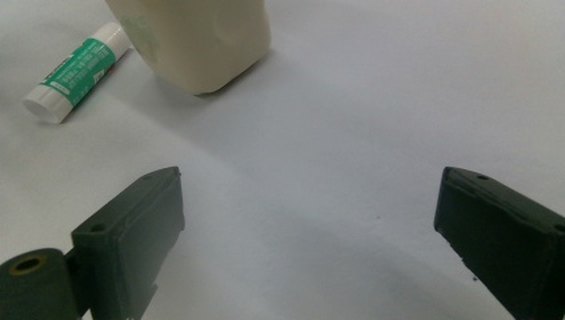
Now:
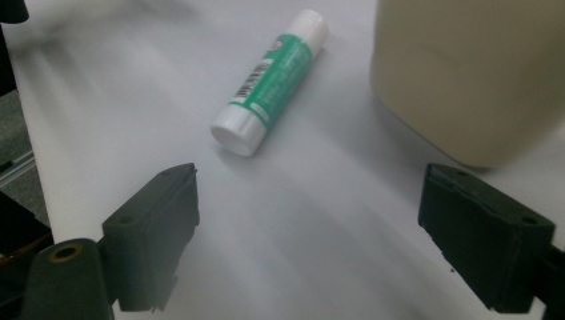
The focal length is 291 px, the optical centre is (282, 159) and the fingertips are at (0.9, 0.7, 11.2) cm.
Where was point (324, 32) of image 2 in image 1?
[124, 38]
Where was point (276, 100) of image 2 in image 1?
[76, 81]
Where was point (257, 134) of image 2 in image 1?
[58, 103]
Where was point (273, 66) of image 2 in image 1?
[73, 58]
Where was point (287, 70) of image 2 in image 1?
[85, 60]
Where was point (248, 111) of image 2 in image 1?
[48, 87]
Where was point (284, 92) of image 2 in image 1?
[83, 75]
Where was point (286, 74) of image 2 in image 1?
[84, 63]
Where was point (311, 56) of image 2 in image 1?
[111, 53]
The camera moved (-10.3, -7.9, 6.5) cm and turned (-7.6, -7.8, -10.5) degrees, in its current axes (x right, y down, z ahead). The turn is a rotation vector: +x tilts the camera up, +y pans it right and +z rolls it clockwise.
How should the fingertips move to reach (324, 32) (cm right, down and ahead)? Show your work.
Match in image 1: (124, 38)
Lens distortion: small
With the camera's turn undone = (124, 38) rotated by (7.6, 7.8, 10.5) degrees = (191, -26)
Shift in x = 191 - 324 = -133 px
Pixels from centre = 191 - 282 = -91 px
Depth = (focal length * move right - pixels from centre * move ahead) / shift = (291 * (-10.3) - (-91) * 6.5) / (-133) = (-2997.3 - (-591.5)) / (-133) = -2405.8 / (-133) = 18.1 cm
Right of the camera = (x - centre x) * depth / focal length = (324 - 282) * 18.1 / 291 = 2.6 cm
Down from the camera = (y - centre y) * depth / focal length = (32 - 159) * 18.1 / 291 = -7.9 cm
From the fingertips = (right, down, depth) - fingertips = (2.6, -7.9, 18.1) - (0.9, 0.7, 11.2) = (1.7, -8.6, 6.9) cm
Would the fingertips close on that exact spot? no
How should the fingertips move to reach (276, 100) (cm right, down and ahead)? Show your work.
Match in image 1: (76, 81)
Lens distortion: small
With the camera's turn undone = (76, 81) rotated by (7.6, 7.8, 10.5) degrees = (142, 14)
Shift in x = 142 - 276 = -134 px
Pixels from centre = 142 - 282 = -140 px
Depth = (focal length * move right - pixels from centre * move ahead) / shift = (291 * (-10.3) - (-140) * 6.5) / (-134) = (-2997.3 - (-910)) / (-134) = -2087.3 / (-134) = 15.6 cm
Right of the camera = (x - centre x) * depth / focal length = (276 - 282) * 15.6 / 291 = -0.3 cm
Down from the camera = (y - centre y) * depth / focal length = (100 - 159) * 15.6 / 291 = -3.2 cm
From the fingertips = (right, down, depth) - fingertips = (-0.3, -3.2, 15.6) - (0.9, 0.7, 11.2) = (-1.2, -3.9, 4.4) cm
Would the fingertips close on that exact spot? no
